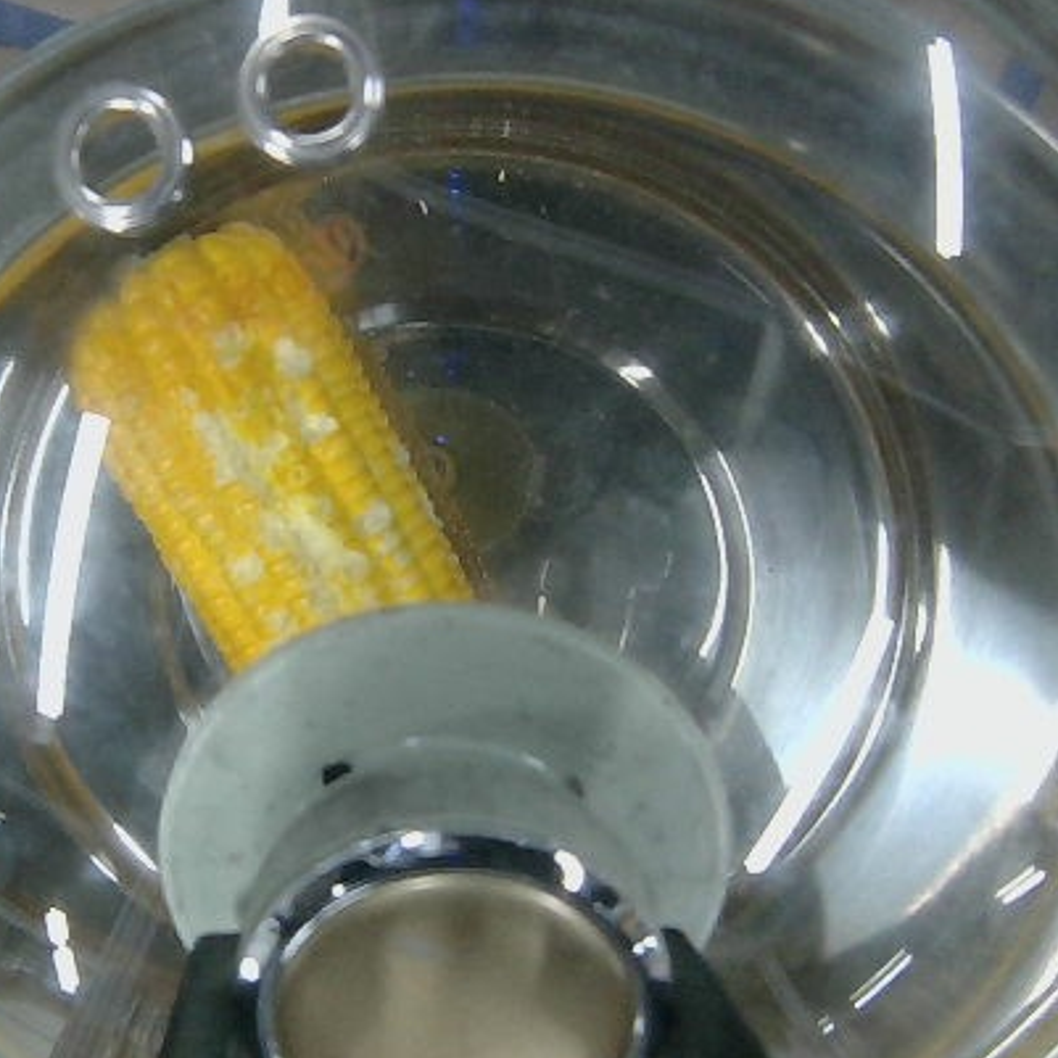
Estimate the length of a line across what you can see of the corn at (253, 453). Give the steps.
True span ≈ 4.8 cm
Opposite edges: (138, 511), (376, 392)
Span in the image = √((376 - 138)² + (511 - 392)²) = 266 px
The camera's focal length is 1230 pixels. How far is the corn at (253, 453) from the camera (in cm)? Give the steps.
Distance from the camera = focal length × true span / span in the image = 1230 × 4.8 / 266 = 22.2 cm
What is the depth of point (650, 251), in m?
0.244
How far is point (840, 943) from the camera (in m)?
0.241
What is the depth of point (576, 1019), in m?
0.128
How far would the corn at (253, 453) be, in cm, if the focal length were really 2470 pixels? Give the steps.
Distance from the camera = focal length × true span / span in the image = 2470 × 4.8 / 266 = 44.6 cm
